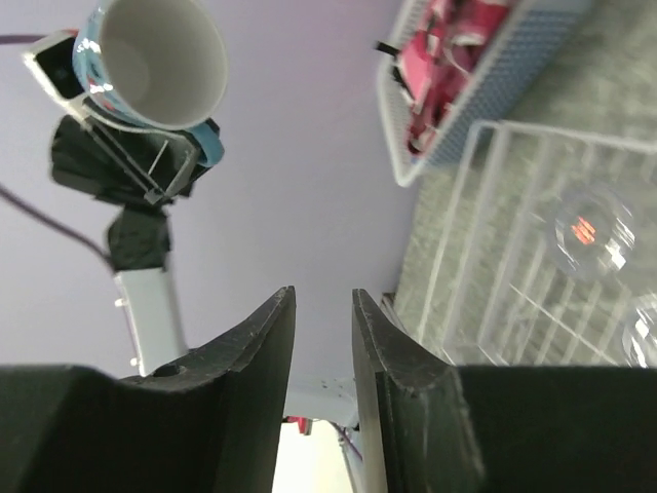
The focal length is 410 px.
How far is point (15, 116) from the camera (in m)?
0.638
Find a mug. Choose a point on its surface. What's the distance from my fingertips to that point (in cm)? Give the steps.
Where the fingertips would meet: pixel (321, 294), depth ≈ 14.9 cm
Mug: pixel (149, 57), depth ≈ 24.9 cm
Ahead = object depth − fingertip depth = 24.9 − 14.9 = 10.0 cm
Right of the fingertips ≈ -11.1 cm
Down from the fingertips ≈ -13.5 cm
Distance = √(ahead² + right² + down²) = √(10.0² + (-11.1)² + (-13.5)²) = 20.1 cm
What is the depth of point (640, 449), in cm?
3.0
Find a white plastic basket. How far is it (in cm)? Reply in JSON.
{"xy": [537, 28], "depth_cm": 40.6}
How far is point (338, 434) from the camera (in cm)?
125.5
